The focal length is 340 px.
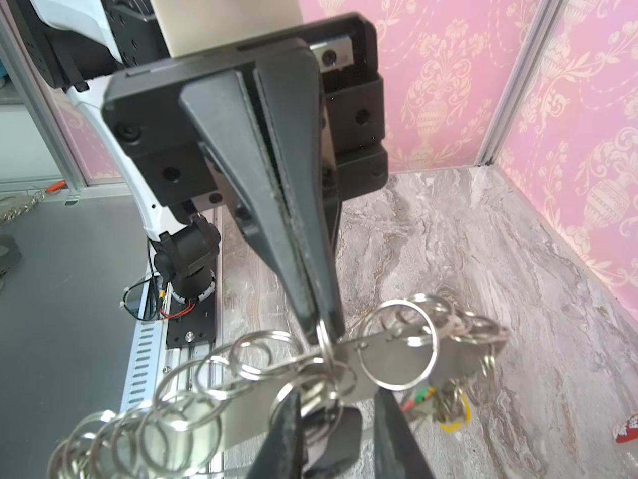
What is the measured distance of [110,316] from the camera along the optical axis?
22.34 inches

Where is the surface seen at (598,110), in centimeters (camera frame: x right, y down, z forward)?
(55.7, -24.0, 62.7)

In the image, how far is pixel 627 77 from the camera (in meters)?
0.568

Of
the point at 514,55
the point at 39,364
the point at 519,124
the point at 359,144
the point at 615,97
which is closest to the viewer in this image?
the point at 359,144

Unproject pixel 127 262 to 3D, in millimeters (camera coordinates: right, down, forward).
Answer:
(-342, 36, 636)

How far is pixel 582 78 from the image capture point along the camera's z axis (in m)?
0.649

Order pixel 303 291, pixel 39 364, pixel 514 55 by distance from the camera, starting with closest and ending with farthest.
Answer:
1. pixel 303 291
2. pixel 39 364
3. pixel 514 55

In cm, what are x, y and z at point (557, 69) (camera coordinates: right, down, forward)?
(53.3, -35.5, 70.4)

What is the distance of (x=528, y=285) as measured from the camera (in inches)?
25.23

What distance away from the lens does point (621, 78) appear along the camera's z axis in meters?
0.577

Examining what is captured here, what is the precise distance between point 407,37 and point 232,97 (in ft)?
2.353

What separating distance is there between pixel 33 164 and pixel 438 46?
0.916m

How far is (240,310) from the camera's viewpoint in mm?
583

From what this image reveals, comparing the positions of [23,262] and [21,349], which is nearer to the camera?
[21,349]

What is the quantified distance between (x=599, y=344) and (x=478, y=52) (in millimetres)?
604

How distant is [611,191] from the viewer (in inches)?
24.62

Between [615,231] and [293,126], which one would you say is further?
[615,231]

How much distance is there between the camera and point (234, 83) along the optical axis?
4.12 inches

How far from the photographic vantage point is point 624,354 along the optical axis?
1.818 ft

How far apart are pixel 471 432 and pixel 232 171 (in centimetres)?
51.9

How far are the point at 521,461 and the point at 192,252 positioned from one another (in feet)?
1.691

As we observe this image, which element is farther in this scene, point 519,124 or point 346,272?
point 519,124

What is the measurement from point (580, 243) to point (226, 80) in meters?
0.848
